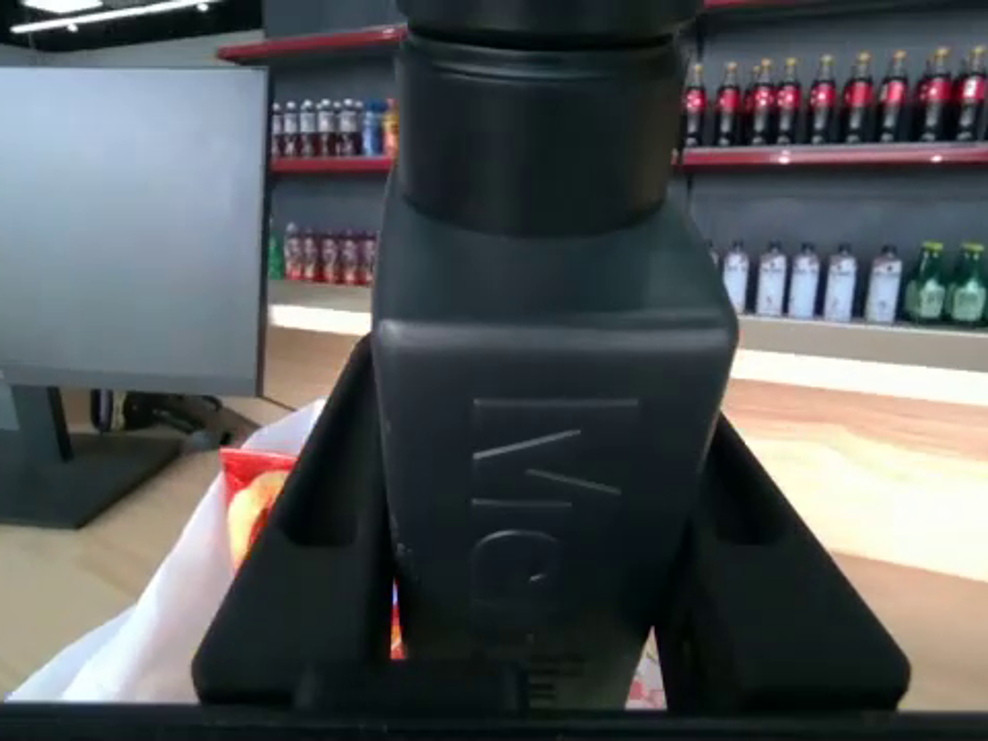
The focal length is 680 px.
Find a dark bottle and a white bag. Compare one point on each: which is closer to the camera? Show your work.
Dark bottle: at (970, 85), depth ≈ 135.1 cm
White bag: at (124, 665), depth ≈ 28.5 cm
Compare the depths: 28.5 < 135.1
Closer to the camera: white bag
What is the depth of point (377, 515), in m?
0.083
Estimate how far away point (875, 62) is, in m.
1.503
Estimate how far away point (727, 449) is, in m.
0.096
